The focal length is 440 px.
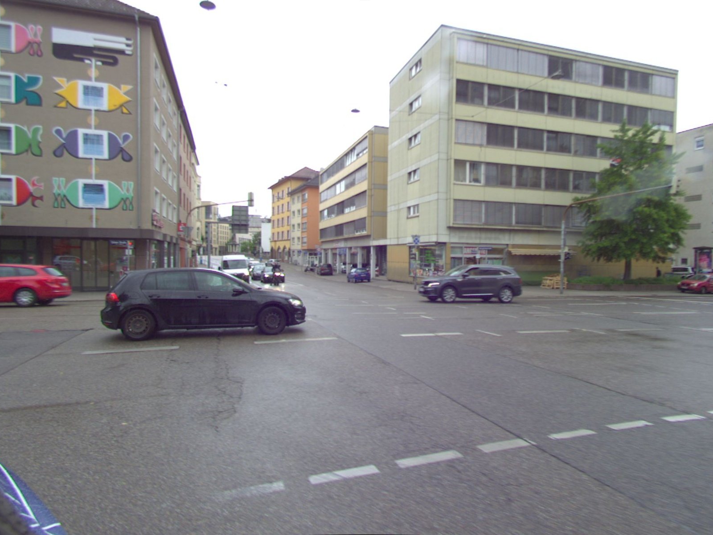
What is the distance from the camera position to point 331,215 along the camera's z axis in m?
66.6

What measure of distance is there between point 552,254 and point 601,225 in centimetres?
489

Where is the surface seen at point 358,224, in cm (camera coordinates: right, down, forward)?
(22, -506, 5299)

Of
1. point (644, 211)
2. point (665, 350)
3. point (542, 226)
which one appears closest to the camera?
point (665, 350)

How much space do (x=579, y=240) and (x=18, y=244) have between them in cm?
3991

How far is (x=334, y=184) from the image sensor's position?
211 ft

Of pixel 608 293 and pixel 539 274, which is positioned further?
pixel 539 274

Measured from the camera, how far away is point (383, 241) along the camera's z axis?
163 feet

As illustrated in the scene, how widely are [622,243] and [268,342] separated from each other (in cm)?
3053

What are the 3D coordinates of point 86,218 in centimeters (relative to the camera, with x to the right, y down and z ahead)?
(-1579, -281, 2644)

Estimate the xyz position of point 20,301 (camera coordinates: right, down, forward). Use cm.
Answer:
(-1136, 111, 1538)

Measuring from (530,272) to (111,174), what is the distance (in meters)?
31.0

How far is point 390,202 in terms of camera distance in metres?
43.5

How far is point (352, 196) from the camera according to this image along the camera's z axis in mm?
55284

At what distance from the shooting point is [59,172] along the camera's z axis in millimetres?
26027

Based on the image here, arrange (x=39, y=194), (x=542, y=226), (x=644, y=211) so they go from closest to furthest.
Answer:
(x=39, y=194) < (x=644, y=211) < (x=542, y=226)

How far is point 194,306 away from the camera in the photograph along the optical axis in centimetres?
915

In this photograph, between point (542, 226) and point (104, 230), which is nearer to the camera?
point (104, 230)

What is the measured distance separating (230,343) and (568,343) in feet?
23.8

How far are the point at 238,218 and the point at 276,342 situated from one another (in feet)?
179

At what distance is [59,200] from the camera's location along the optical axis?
26051mm

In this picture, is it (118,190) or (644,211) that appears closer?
(118,190)

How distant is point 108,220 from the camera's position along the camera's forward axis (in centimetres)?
2675
